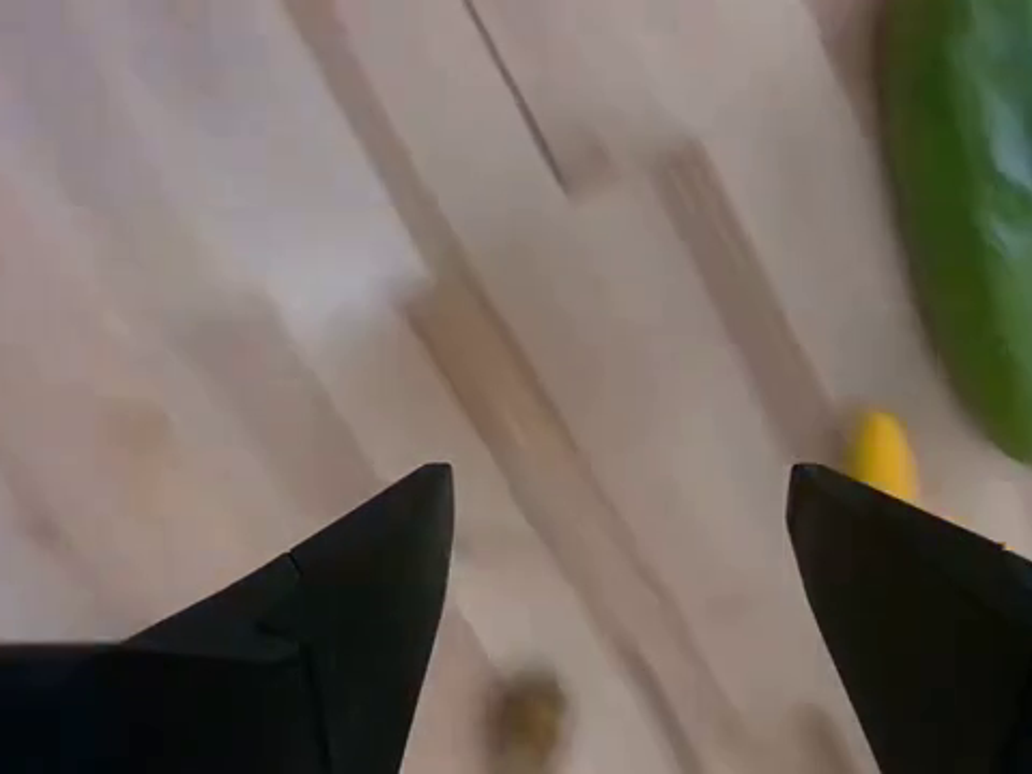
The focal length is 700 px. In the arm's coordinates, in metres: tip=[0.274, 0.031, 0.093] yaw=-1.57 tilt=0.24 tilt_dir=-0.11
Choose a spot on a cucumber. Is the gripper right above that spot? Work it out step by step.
Cucumber: at (990, 140)
Spot straight below the gripper: (596, 403)
Offset right in the image ≈ 0.098 m
Offset up in the image ≈ 0.072 m
Image right, in the arm's axes = (cos(yaw), sin(yaw)) = (cos(-1.57), sin(-1.57)) = (0.001, -1.000)
Image up, in the arm's axes = (-sin(yaw), cos(yaw)) = (1.000, 0.001)
Move = offset right × image right + offset up × image up = 0.098 × (0.001, -1.000) + 0.072 × (1.000, 0.001) = (0.072, -0.098) m
Target = tip + move = (0.274, 0.031) + (0.072, -0.098) = (0.346, -0.067) m
Length of the move = √(0.072² + (-0.098)²) = 0.122 m
Lined up (within 0.02 m)? 0.122 ≥ 0.02, so no
